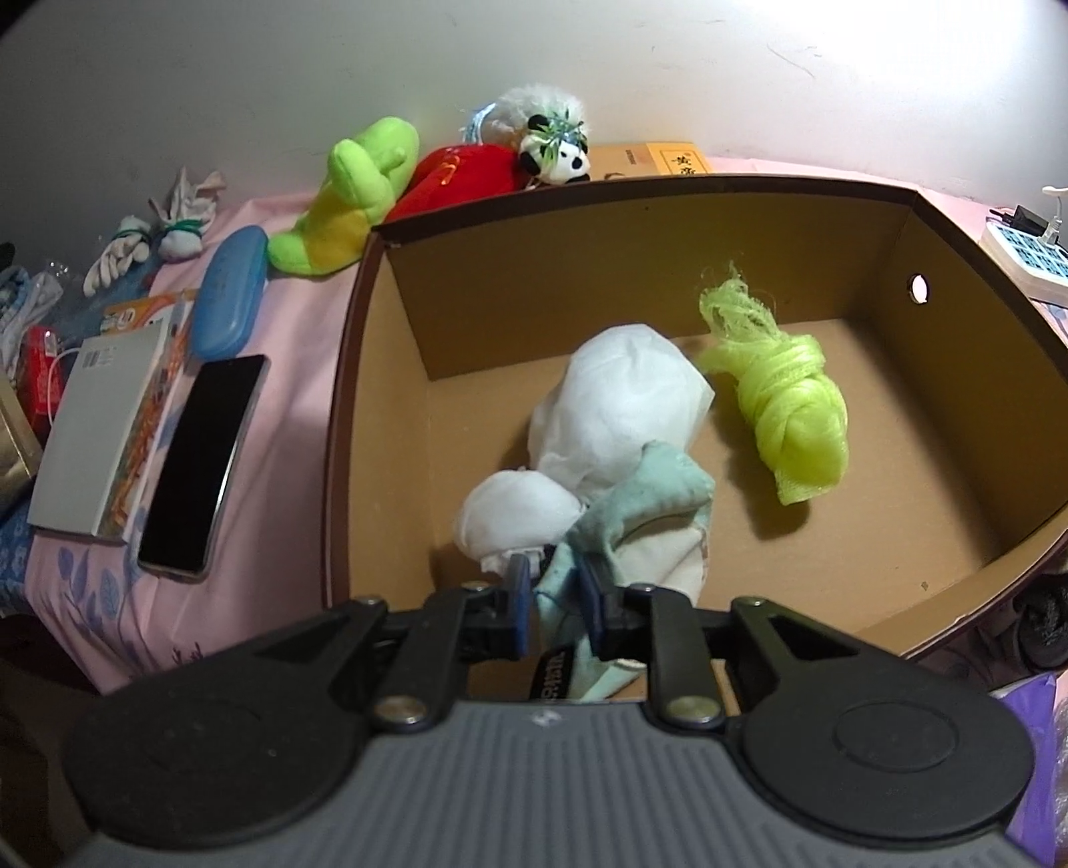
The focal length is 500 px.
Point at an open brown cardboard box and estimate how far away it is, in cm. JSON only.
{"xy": [347, 374], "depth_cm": 15.9}
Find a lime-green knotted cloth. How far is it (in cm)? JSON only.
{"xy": [794, 414], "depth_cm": 21.7}
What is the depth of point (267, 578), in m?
0.24
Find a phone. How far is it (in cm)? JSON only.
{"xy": [193, 461], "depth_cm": 28.3}
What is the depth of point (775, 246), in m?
0.25
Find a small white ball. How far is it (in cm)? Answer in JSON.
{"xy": [514, 515], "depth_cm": 18.8}
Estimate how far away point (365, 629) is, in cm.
7.9
